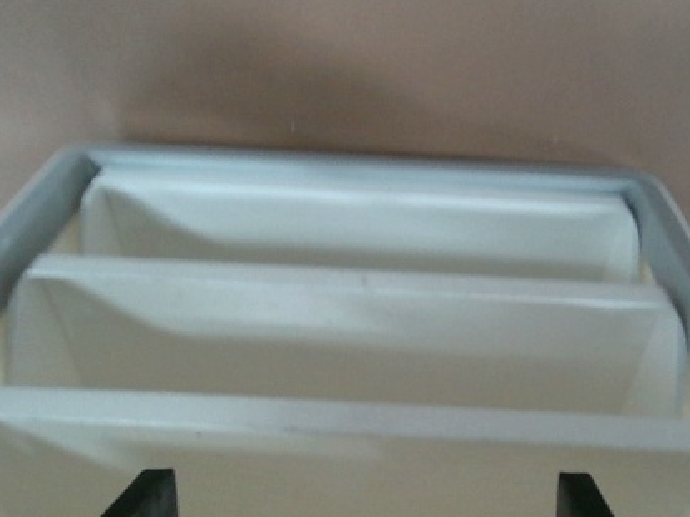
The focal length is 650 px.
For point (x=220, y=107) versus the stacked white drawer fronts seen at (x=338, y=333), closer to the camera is the stacked white drawer fronts seen at (x=338, y=333).
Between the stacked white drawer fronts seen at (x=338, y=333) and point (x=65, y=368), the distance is 111mm.
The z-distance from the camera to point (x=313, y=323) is 261mm.
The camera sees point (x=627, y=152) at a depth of 294mm.
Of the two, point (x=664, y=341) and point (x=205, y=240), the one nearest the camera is point (x=664, y=341).
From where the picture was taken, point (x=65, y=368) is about 271mm away.
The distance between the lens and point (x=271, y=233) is 315mm.
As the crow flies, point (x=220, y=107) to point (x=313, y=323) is 119mm.
